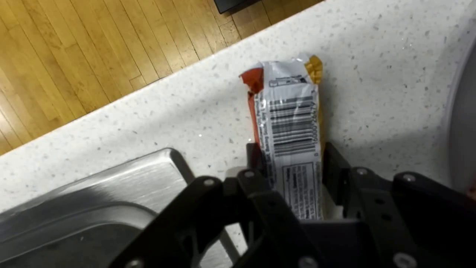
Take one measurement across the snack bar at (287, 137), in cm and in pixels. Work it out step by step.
True span ≈ 3.8 cm
Edge pixels: (254, 138), (322, 136)
Span in pixels = √((322 - 254)² + (138 - 136)²) = 68 px
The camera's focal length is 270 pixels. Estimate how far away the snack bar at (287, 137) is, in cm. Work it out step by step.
Distance = focal length · true span / span in pixels = 270 · 3.8 / 68 = 15.1 cm
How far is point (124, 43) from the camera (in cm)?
103.5
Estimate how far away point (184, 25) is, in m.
0.995
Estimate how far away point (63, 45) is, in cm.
106.5
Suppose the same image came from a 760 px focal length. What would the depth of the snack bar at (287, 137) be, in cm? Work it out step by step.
Distance = focal length · true span / span in pixels = 760 · 3.8 / 68 = 42.5 cm
